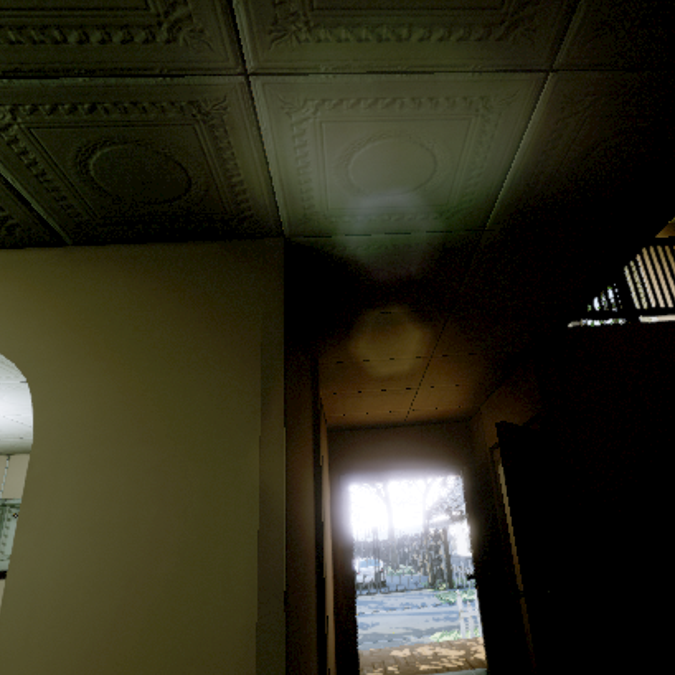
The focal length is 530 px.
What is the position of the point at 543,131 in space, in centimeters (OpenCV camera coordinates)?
(80, -80, 192)

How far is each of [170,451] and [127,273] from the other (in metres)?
0.87

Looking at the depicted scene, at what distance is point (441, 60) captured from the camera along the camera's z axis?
1610 millimetres

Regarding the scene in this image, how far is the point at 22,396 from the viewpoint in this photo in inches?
193

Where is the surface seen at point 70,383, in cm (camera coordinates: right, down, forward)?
(-112, 18, 238)

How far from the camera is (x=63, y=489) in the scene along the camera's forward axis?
2229 mm

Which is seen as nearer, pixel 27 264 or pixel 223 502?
pixel 223 502

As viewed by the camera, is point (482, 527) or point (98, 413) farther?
point (482, 527)

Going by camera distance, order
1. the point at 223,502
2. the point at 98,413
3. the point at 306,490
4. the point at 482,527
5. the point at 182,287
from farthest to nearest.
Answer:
the point at 482,527, the point at 306,490, the point at 182,287, the point at 98,413, the point at 223,502

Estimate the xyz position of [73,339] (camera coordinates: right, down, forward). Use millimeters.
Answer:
(-1144, -5, 2450)

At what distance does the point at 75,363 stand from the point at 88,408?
0.71ft

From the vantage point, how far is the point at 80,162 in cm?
205

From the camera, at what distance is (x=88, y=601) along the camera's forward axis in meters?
2.09

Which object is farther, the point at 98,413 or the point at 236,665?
the point at 98,413

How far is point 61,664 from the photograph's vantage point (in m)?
2.03

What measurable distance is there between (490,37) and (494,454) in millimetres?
5120

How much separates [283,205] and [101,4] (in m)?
1.04

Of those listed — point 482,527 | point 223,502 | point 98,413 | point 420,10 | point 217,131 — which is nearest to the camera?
point 420,10

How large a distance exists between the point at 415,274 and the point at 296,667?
196 centimetres

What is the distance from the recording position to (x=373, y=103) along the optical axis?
178 centimetres

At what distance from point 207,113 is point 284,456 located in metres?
1.35

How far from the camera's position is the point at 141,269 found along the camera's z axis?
2561 millimetres

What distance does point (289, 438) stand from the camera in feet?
8.07
